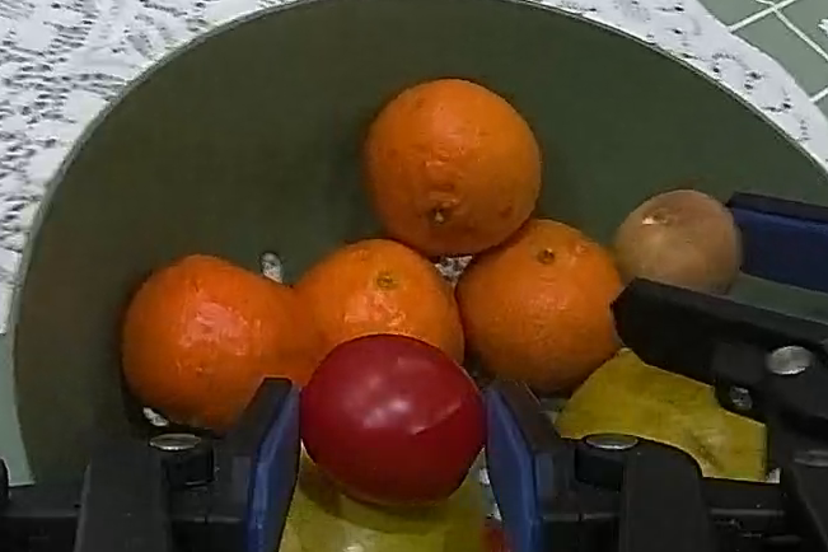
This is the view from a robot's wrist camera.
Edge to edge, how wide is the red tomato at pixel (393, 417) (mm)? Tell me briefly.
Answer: Something like 29 mm.
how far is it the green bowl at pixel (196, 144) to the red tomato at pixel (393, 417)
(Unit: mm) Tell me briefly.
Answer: Estimated: 94 mm.
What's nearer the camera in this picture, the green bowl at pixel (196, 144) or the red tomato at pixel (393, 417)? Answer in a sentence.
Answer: The red tomato sits closer.
